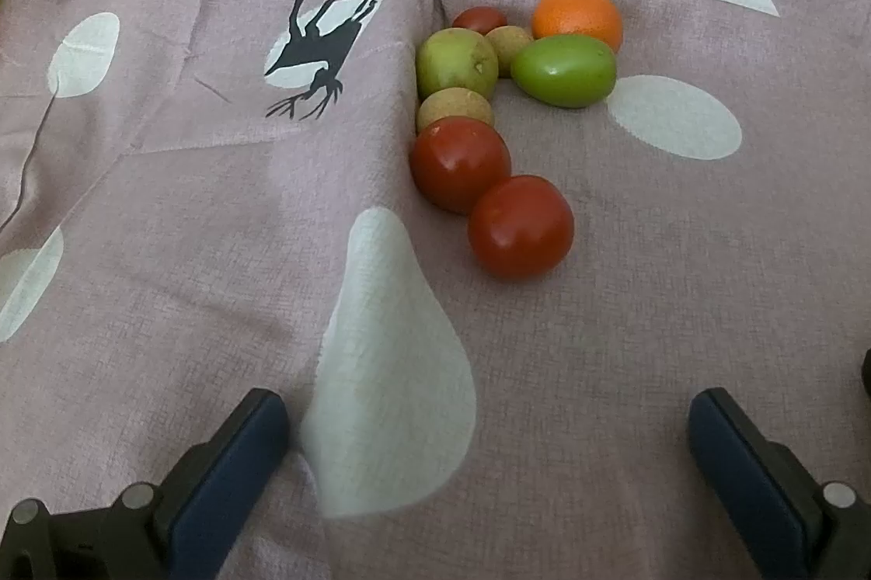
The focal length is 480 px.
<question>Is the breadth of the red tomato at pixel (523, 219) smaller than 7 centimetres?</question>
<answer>Yes</answer>
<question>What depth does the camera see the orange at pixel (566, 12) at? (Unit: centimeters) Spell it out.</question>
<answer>Twenty centimetres</answer>
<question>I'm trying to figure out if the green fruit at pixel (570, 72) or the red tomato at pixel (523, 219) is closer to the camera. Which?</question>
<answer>The red tomato</answer>
